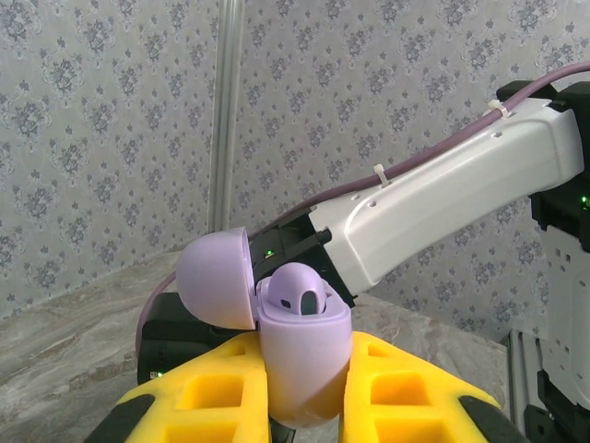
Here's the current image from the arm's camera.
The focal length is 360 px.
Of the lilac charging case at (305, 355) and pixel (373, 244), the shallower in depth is the lilac charging case at (305, 355).
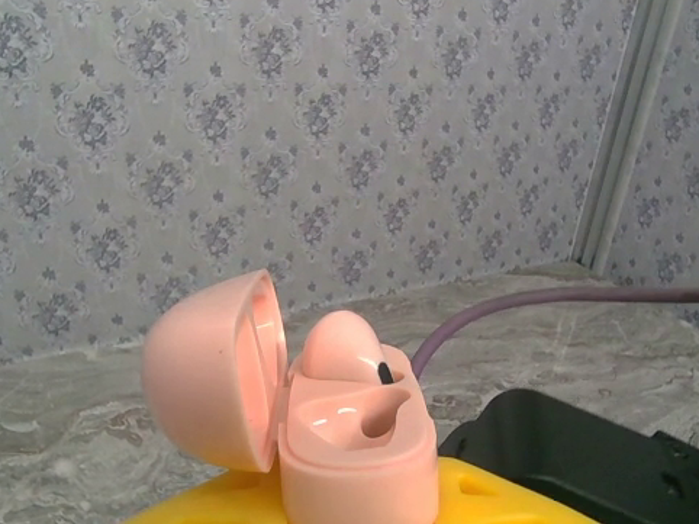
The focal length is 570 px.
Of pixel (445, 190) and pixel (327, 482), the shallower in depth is pixel (327, 482).
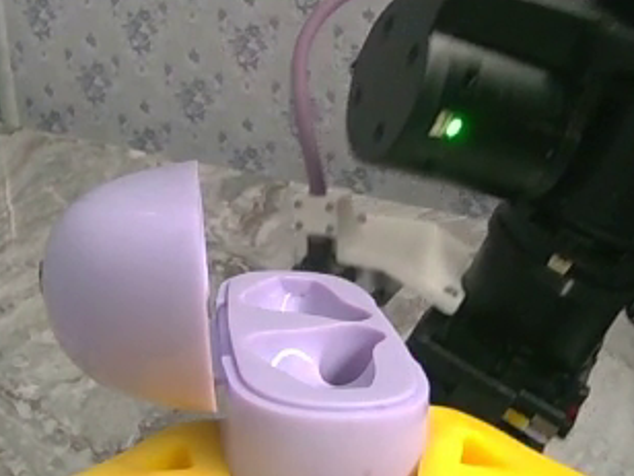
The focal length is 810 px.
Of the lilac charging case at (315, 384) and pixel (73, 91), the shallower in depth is the lilac charging case at (315, 384).
